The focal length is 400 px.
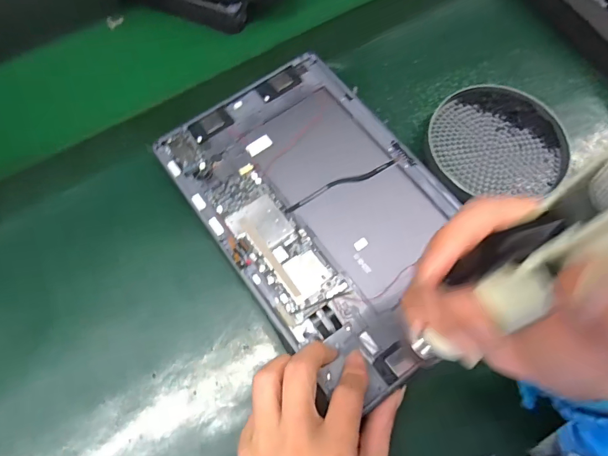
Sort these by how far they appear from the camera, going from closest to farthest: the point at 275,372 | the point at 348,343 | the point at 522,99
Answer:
the point at 275,372, the point at 348,343, the point at 522,99

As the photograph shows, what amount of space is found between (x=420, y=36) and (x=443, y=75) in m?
0.048

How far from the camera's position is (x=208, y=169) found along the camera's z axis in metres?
0.321

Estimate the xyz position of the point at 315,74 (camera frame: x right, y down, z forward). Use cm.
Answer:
(0.9, -13.4, 35.7)

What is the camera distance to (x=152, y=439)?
0.277 meters

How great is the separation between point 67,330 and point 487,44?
46.0 cm

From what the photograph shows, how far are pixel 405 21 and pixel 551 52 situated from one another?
141 mm

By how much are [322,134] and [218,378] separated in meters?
0.211

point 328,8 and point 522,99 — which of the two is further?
point 328,8

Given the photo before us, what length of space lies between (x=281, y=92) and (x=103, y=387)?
10.83 inches

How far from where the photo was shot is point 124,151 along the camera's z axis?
1.206 feet

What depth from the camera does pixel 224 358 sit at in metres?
0.302

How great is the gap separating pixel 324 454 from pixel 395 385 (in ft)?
0.258

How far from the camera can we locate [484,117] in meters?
0.375

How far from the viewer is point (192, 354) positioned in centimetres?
30.1

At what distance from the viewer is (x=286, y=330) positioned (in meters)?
0.279

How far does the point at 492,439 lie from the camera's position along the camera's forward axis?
1.039ft

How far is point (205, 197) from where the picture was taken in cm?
31.2

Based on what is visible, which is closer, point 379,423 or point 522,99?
point 379,423

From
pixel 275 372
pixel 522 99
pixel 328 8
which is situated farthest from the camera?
pixel 328 8

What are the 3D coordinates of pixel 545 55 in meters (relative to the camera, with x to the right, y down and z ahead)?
(0.230, -0.166, 0.409)

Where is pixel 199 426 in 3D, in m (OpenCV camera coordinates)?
(-0.074, 0.140, 0.280)

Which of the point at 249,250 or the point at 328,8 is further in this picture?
the point at 328,8
